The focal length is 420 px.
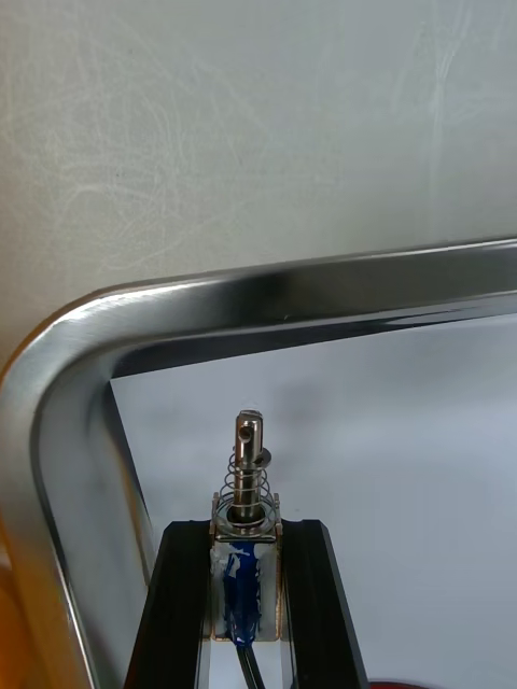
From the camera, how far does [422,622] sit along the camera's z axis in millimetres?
135

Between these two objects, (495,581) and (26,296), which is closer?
(26,296)

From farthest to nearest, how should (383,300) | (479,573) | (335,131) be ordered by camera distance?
1. (479,573)
2. (335,131)
3. (383,300)

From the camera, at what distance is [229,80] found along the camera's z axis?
103 mm

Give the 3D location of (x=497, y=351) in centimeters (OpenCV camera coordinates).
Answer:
(6.9, 0.5, 11.7)

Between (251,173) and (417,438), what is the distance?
0.087 m

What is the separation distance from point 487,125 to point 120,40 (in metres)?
0.094

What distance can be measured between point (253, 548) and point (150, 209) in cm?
8.4

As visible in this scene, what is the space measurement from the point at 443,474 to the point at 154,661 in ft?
0.307

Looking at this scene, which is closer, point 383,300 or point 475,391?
point 383,300

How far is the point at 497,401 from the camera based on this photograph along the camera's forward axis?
120 millimetres

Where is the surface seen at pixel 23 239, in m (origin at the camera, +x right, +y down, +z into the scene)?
(-0.058, -0.024, 0.108)

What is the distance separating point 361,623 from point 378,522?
0.037 metres

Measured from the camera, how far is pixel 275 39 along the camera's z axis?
0.333 feet

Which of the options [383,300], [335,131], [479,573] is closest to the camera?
[383,300]

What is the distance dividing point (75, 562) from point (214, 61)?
0.407 ft

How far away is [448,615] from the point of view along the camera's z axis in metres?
0.135

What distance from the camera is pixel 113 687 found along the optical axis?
4.30 inches

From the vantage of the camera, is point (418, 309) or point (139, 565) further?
point (139, 565)

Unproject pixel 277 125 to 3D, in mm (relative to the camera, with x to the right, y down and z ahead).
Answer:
(7, -52, 105)

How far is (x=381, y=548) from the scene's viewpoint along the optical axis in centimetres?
12.8

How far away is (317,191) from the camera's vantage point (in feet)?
0.356

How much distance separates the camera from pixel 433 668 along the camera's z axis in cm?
13.9
